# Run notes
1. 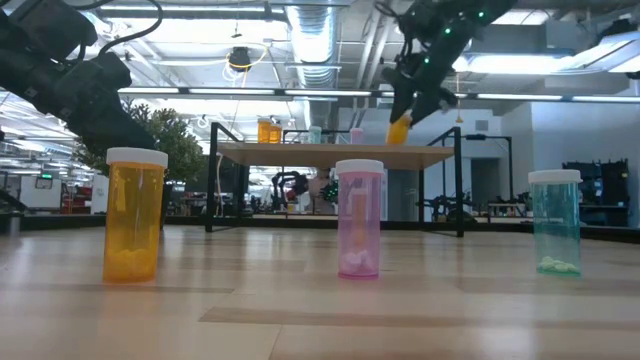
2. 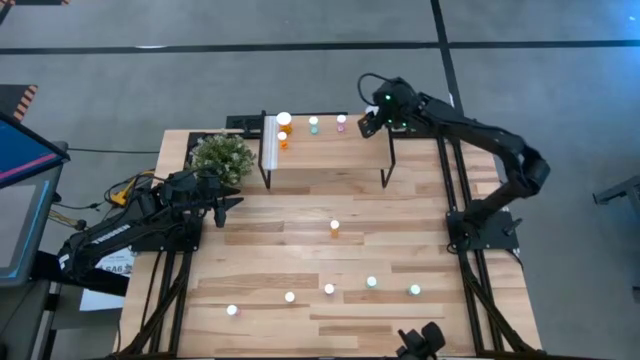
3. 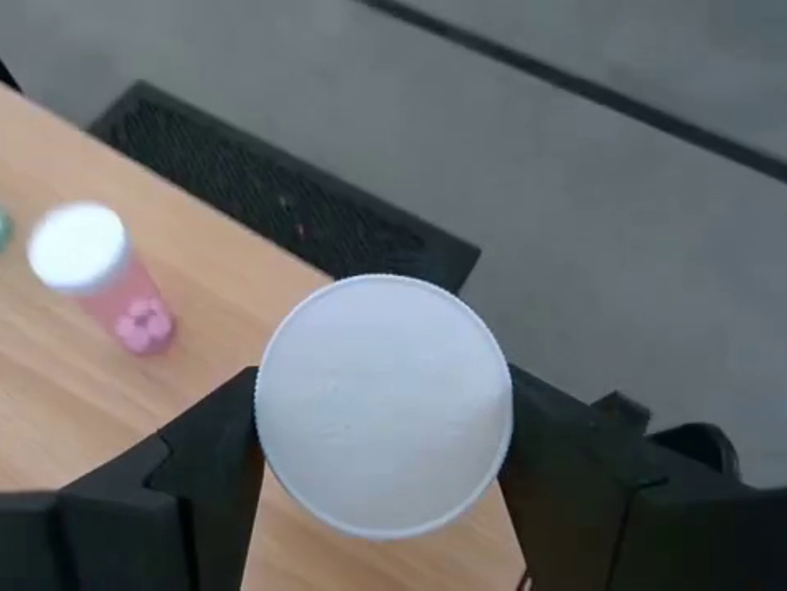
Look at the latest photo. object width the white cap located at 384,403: 0.044 meters
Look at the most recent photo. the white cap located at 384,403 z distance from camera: 0.089 meters
